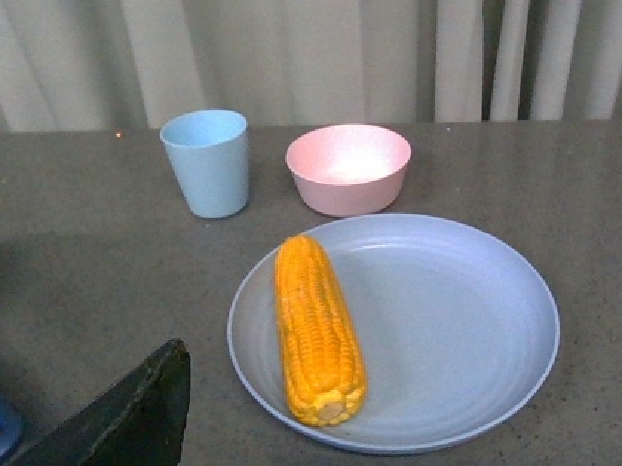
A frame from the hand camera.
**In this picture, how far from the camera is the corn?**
About 35.8 cm.

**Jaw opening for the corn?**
About 4.7 cm.

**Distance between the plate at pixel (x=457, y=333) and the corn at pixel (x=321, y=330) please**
About 10.5 cm.

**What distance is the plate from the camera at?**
About 41.1 cm.

